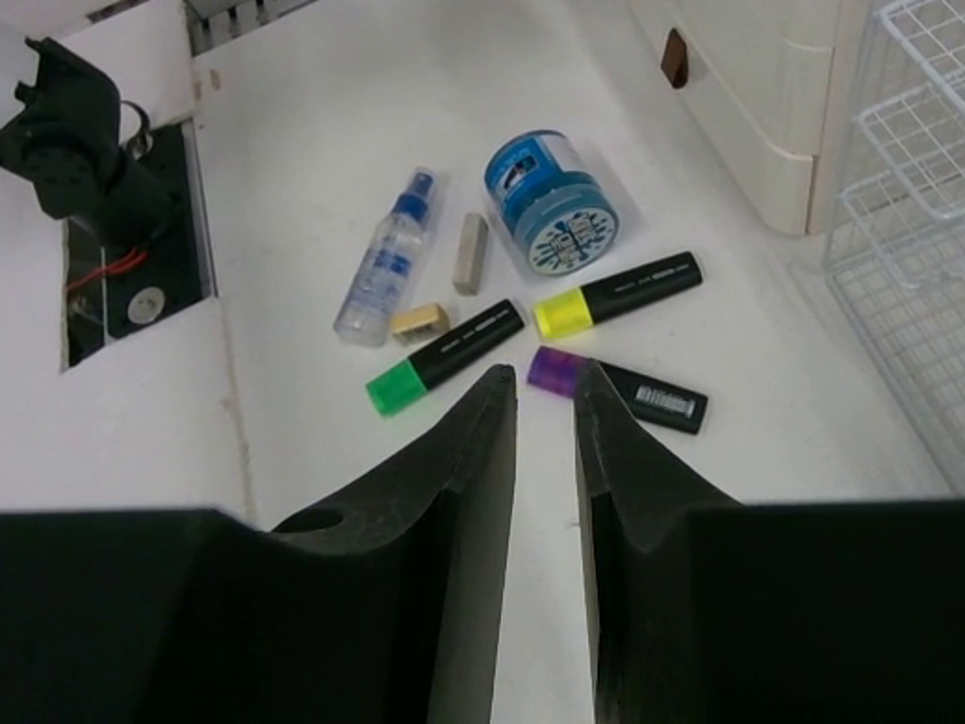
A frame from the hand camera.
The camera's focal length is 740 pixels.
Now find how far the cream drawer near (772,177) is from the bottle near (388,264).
25.2 cm

